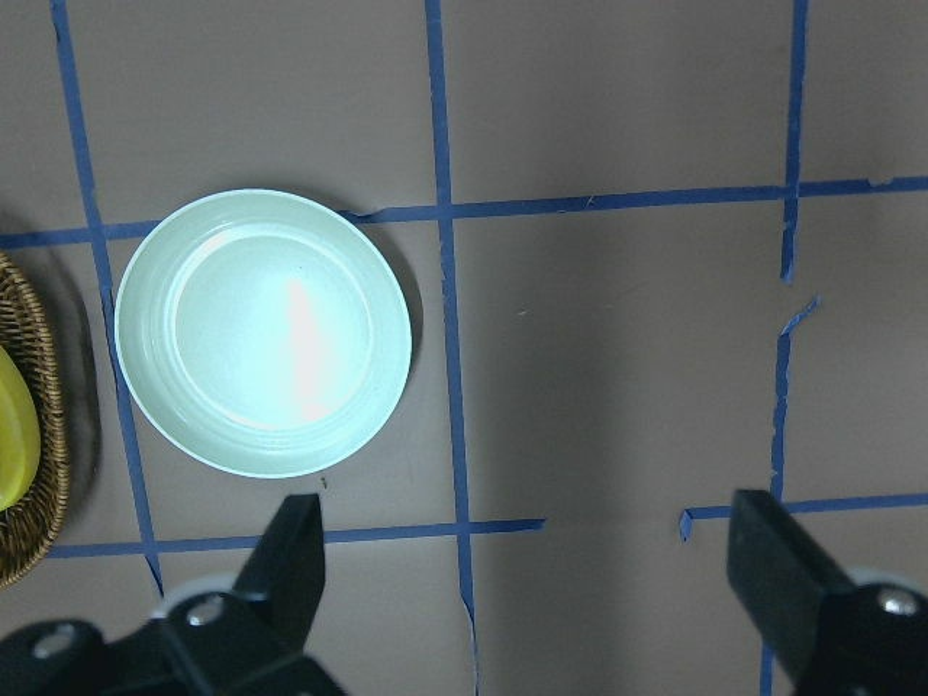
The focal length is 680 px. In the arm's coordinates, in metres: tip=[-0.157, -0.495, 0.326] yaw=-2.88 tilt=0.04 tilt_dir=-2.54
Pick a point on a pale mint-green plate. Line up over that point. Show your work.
Pale mint-green plate: at (266, 341)
Where the gripper would land: (484, 312)
Gap right in the image ≈ -0.154 m
Gap up in the image ≈ -0.017 m
Image right, in the arm's axes = (cos(yaw), sin(yaw)) = (cos(-2.88), sin(-2.88)) = (-0.966, -0.259)
Image up, in the arm's axes = (-sin(yaw), cos(yaw)) = (0.259, -0.966)
Move = gap right × image right + gap up × image up = -0.154 × (-0.966, -0.259) + (-0.017) × (0.259, -0.966) = (0.144, 0.056) m
Target = tip + move = (-0.157, -0.495) + (0.144, 0.056) = (-0.013, -0.439) m
Length of the move = √(0.144² + 0.056²) = 0.155 m
Lined up before moving (within 0.02 m)? 0.155 ≥ 0.02, so no
